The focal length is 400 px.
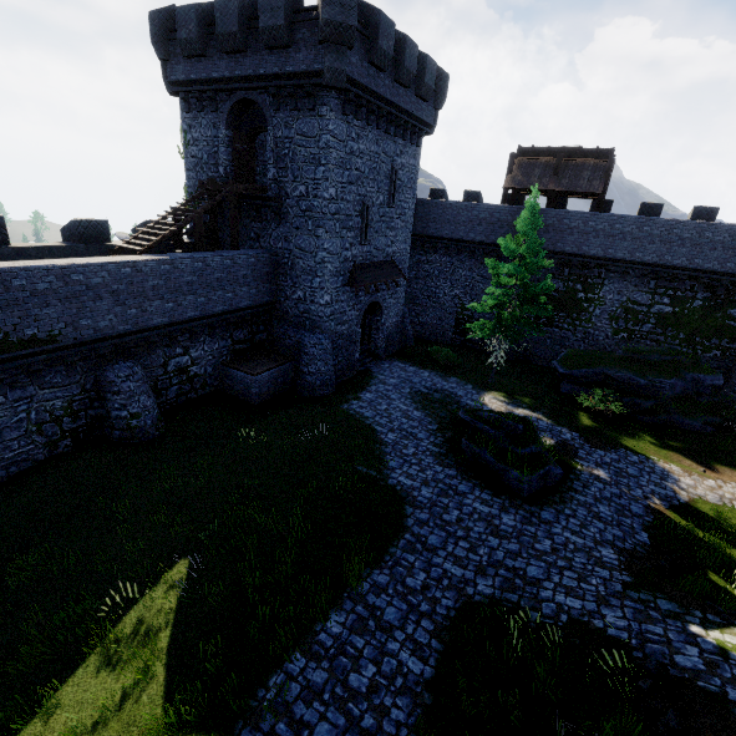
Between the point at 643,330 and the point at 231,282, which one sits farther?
the point at 643,330

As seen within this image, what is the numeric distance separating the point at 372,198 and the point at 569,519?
58.1 ft

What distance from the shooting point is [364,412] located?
19.0 metres

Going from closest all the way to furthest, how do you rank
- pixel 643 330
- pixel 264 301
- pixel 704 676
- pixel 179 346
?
1. pixel 704 676
2. pixel 179 346
3. pixel 264 301
4. pixel 643 330

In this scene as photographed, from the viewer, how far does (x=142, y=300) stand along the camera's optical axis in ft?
50.1

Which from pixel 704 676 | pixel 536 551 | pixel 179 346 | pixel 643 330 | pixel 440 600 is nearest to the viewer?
pixel 704 676

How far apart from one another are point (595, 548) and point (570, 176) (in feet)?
76.7

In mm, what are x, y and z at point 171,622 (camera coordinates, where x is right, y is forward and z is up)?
(-4523, 9295, -5856)

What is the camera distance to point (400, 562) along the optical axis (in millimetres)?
11054

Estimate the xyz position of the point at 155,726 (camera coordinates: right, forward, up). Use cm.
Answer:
(-376, 714, -635)

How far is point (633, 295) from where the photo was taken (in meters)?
25.1

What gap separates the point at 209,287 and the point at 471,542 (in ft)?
47.7

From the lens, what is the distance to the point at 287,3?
15.9 m

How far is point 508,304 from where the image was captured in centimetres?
2207

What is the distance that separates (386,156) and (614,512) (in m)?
19.8

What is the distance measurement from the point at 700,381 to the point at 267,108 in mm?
26092

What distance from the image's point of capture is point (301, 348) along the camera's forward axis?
2070 centimetres

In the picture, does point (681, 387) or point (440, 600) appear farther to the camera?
point (681, 387)

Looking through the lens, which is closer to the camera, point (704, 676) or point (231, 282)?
point (704, 676)

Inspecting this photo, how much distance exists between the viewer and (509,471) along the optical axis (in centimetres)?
1409

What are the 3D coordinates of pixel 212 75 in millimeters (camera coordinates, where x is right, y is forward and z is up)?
(-7317, 19017, 13784)

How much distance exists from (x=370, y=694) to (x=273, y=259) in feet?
59.5

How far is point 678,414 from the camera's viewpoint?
2028cm
